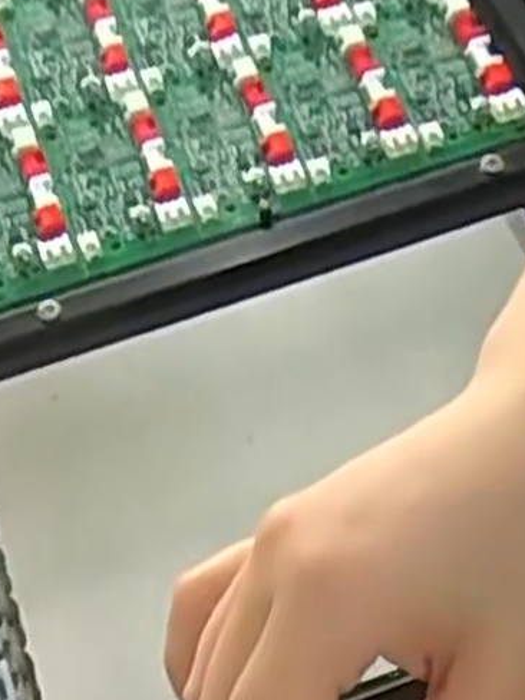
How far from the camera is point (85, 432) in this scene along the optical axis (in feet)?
1.396

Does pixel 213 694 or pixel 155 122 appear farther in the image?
pixel 155 122

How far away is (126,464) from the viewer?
0.428 metres

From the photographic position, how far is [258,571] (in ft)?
0.719

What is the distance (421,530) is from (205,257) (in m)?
0.158

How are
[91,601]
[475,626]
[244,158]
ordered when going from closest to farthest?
[475,626] → [244,158] → [91,601]

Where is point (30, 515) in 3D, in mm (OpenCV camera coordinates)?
(-87, 62, 420)

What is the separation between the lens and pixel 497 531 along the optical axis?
0.725ft

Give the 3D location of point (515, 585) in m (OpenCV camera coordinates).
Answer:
(0.050, 0.047, 0.219)

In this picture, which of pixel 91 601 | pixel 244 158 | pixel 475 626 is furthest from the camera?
pixel 91 601

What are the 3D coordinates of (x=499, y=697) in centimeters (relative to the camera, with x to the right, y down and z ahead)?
(4.7, 6.9, 21.8)

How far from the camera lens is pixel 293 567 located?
0.693ft

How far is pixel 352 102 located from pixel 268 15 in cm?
4.3

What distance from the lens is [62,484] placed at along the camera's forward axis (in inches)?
16.70

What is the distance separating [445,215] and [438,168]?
0.051ft

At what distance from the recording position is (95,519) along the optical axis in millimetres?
426

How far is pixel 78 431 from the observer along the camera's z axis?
0.425 metres

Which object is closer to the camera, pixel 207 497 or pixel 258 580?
pixel 258 580

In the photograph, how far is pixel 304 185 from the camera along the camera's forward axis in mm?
360

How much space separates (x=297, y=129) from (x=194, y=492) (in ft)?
0.473

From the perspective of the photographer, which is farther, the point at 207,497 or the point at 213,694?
the point at 207,497

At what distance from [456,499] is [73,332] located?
15.6cm

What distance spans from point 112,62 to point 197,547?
7.02 inches
